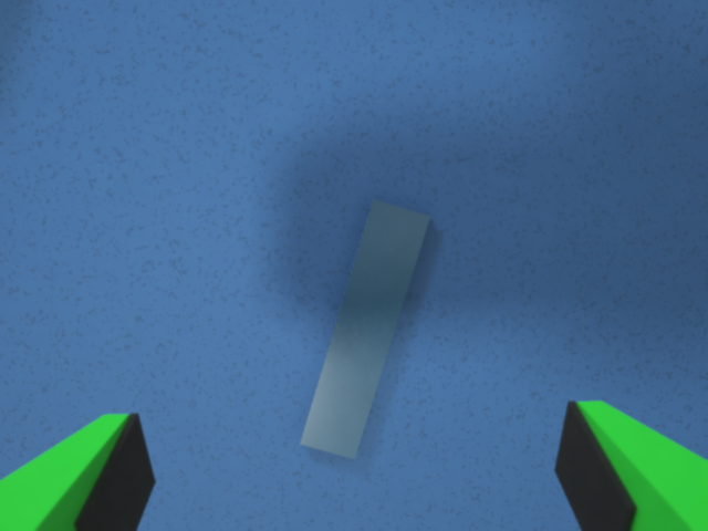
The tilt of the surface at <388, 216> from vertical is 90 degrees.
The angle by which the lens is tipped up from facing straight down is 6 degrees.
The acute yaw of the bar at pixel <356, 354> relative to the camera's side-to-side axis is 73 degrees.
